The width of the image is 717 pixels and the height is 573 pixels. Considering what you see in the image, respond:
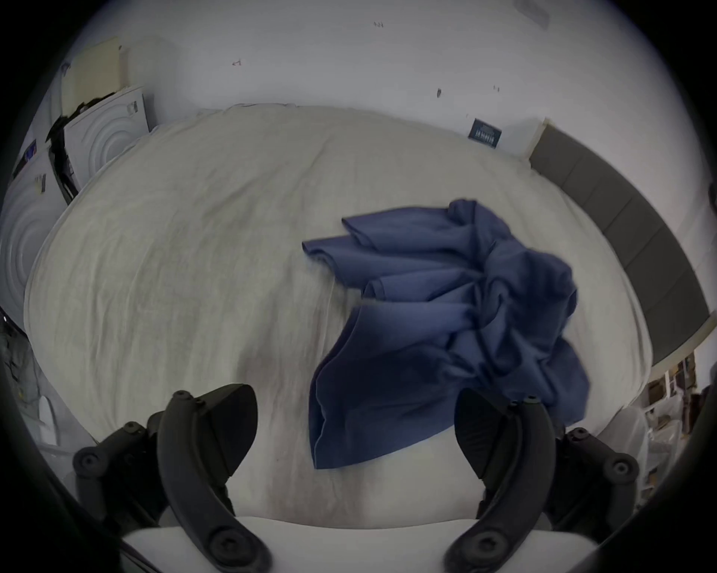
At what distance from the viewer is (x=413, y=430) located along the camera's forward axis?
121 millimetres

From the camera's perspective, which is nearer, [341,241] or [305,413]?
[305,413]

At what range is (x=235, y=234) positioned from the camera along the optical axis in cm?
19.3

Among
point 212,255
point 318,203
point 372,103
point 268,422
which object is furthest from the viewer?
point 372,103

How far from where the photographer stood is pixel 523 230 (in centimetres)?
30.6

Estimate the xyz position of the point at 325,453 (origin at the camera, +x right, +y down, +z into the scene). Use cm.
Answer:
(-2.1, 10.4, 10.6)

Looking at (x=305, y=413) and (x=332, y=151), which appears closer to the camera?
(x=305, y=413)

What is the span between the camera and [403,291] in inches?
6.80

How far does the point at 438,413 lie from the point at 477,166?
58.2cm

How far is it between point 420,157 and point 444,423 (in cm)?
46.4

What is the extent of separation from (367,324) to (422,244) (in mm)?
112

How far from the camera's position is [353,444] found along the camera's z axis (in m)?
0.112

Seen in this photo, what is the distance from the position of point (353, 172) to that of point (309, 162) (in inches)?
2.86

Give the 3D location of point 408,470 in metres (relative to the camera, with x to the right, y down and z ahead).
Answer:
(0.035, 0.128, 0.110)

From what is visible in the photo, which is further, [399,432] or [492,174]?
[492,174]

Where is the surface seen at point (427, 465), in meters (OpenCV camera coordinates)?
(0.050, 0.129, 0.113)

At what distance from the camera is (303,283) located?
0.577 feet

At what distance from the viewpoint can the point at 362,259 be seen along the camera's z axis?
0.182 m

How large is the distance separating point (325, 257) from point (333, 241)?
2.2cm

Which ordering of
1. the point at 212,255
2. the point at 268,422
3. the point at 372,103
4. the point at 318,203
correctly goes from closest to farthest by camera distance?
1. the point at 268,422
2. the point at 212,255
3. the point at 318,203
4. the point at 372,103

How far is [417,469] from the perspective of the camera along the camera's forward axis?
111 millimetres

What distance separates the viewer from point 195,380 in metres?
0.114

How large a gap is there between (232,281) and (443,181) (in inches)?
14.27
